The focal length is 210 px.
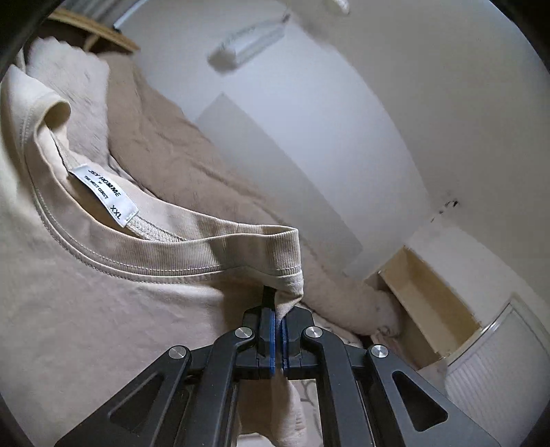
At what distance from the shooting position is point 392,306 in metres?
1.173

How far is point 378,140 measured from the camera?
91.8 centimetres

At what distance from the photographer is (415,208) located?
111.8 cm

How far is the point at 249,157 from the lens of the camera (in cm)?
90.8

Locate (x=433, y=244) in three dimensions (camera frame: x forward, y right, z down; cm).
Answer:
(106.3, 98.1, 6.2)

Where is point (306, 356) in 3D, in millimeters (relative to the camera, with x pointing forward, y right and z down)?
(72, 11, 47)

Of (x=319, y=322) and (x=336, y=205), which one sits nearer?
(x=319, y=322)

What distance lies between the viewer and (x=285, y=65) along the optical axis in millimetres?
728

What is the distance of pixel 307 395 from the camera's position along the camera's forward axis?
498mm

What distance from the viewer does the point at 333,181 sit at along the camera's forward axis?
1004 millimetres

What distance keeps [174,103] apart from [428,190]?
1.468 meters

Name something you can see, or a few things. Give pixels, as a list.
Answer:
- ribbed collar (220, 254)
- white size label (107, 196)

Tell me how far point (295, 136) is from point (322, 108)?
190 mm

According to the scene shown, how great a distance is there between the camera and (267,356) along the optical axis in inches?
2.79

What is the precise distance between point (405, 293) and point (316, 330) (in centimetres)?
148.6

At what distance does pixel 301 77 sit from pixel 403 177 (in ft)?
2.508

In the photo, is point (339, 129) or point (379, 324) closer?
point (339, 129)

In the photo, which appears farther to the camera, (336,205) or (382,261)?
(382,261)
